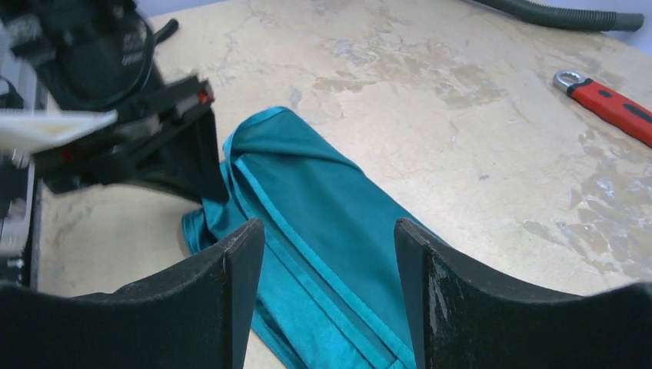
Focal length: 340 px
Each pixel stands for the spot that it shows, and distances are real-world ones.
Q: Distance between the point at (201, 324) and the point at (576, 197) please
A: 325 mm.
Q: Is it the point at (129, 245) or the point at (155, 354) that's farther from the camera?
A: The point at (129, 245).
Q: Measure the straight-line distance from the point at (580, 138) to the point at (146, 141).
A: 386 mm.
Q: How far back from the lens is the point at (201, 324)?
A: 79 mm.
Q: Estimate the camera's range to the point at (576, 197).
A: 291 mm.
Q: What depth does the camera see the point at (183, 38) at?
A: 466 mm.
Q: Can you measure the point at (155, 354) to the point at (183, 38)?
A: 504 mm.
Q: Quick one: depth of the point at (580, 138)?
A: 335 mm.
